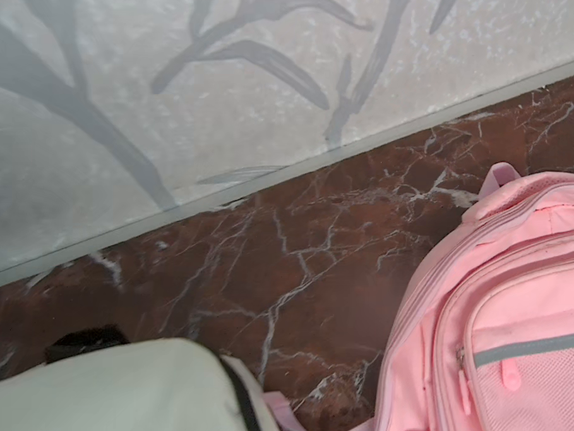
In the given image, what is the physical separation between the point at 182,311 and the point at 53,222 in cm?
17.9

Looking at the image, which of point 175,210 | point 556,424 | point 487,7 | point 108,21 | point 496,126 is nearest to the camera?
point 556,424

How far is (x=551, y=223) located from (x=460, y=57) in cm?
22.3

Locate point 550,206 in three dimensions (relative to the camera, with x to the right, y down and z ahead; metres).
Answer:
(0.233, -0.008, 0.335)

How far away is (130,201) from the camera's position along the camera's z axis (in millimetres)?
530

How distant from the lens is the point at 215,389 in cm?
32.1

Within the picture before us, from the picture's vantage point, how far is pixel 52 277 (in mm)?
519

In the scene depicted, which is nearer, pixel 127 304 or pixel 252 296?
pixel 252 296

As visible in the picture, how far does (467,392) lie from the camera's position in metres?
0.297

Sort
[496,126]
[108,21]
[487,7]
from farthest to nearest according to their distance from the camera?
[496,126] > [487,7] > [108,21]

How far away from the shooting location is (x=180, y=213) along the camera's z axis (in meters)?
0.518

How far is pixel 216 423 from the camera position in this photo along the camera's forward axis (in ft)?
1.017

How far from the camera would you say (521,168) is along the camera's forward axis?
426 millimetres

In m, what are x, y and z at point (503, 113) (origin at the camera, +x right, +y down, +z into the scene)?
(0.258, -0.116, 0.468)

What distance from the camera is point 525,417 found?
27.2 cm

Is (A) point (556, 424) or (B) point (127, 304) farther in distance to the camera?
(B) point (127, 304)

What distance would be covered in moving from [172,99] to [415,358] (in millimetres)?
316

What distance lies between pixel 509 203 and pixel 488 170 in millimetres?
96

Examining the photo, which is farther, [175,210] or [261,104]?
[175,210]

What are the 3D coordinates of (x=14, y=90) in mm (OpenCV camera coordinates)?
(-209, -93, 413)

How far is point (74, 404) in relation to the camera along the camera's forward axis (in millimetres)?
335

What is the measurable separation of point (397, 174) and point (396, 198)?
2.9cm

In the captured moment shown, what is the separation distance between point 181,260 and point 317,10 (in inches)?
10.69
